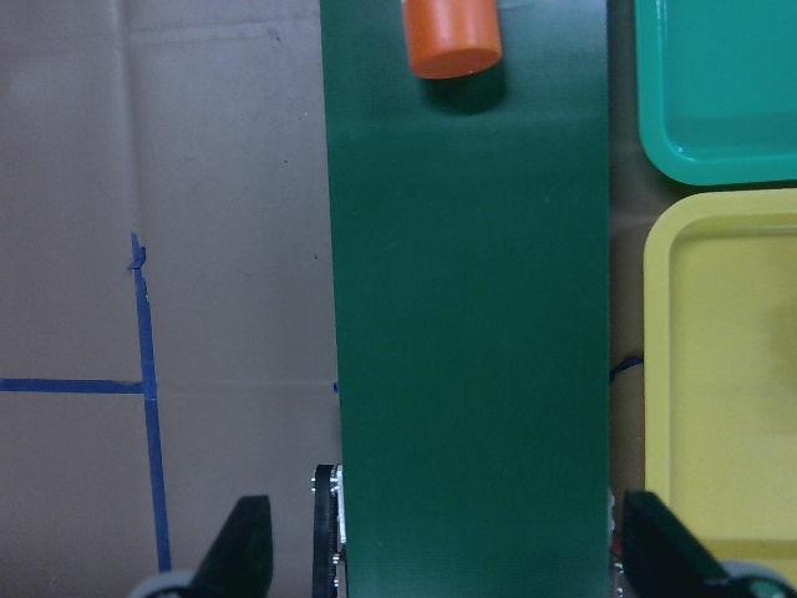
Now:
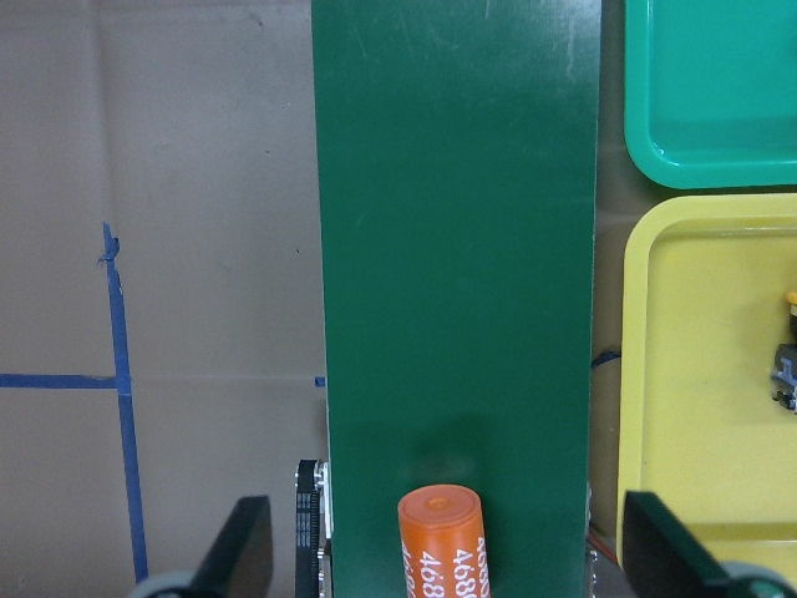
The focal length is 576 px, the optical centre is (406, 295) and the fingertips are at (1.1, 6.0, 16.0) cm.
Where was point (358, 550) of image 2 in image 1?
[371, 556]
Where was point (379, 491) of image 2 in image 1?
[391, 497]
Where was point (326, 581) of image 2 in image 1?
[341, 586]
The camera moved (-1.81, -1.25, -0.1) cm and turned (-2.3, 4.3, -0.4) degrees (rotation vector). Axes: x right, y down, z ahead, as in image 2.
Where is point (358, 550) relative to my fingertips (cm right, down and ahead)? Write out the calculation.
Same point in image 1: (371, 556)
Lens distortion: small
With the camera's turn undone = (371, 556) rotated by (2.3, -4.3, 0.4) degrees = (327, 530)
Parallax in x = 327 - 358 = -31 px
Pixels from centre = 327 - 406 = -79 px
Depth = (focal length × move right - pixels from centre × move ahead) / parallax = (576 × (-1.81) - (-79) × (-0.1)) / (-31) = (-1042.56 - 7.9) / (-31) = -1050.46 / (-31) = 33.9 cm
Right of the camera = (x - centre x) × depth / focal length = (358 - 406) × 33.9 / 576 = -2.8 cm
Down from the camera = (y - centre y) × depth / focal length = (550 - 295) × 33.9 / 576 = 15.0 cm
Offset = (right, down, depth) - fingertips = (-2.8, 15.0, 33.9) - (1.1, 6.0, 16.0) = (-3.9, 9.0, 17.9) cm
If I closed now, would that point be between the fingertips? no
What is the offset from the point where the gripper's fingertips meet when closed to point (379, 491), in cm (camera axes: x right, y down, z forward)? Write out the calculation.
Same point in image 1: (391, 497)
Lens distortion: small
With the camera's turn undone = (391, 497) rotated by (2.3, -4.3, 0.4) degrees = (347, 472)
Parallax in x = 347 - 379 = -32 px
Pixels from centre = 347 - 406 = -59 px
Depth = (focal length × move right - pixels from centre × move ahead) / parallax = (576 × (-1.81) - (-59) × (-0.1)) / (-32) = (-1042.56 - 5.9) / (-32) = -1048.46 / (-32) = 32.8 cm
Right of the camera = (x - centre x) × depth / focal length = (379 - 406) × 32.8 / 576 = -1.5 cm
Down from the camera = (y - centre y) × depth / focal length = (491 - 295) × 32.8 / 576 = 11.2 cm
Offset = (right, down, depth) - fingertips = (-1.5, 11.2, 32.8) - (1.1, 6.0, 16.0) = (-2.6, 5.2, 16.8) cm
If I closed now, would that point be between the fingertips? no
